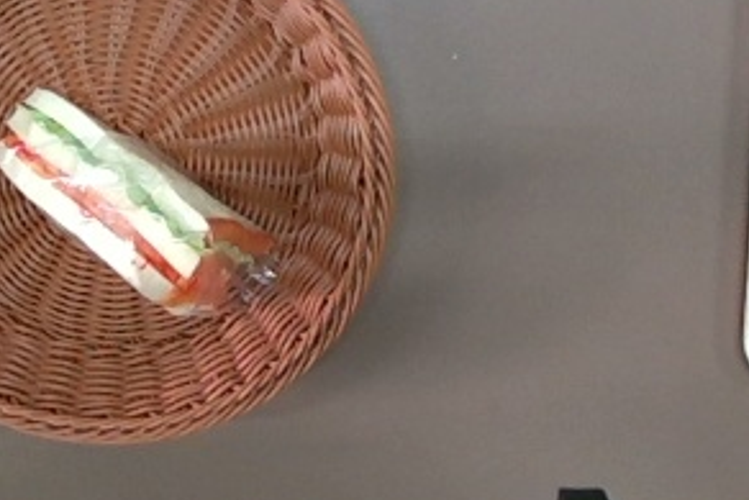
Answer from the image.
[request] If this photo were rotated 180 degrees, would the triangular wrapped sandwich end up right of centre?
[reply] Yes
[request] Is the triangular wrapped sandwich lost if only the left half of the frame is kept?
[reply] No
